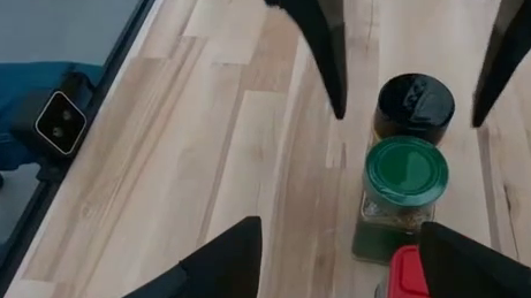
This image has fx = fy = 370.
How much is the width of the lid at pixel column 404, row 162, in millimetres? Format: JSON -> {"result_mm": 43}
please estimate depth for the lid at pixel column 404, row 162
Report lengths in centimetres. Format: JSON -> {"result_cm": 20.3}
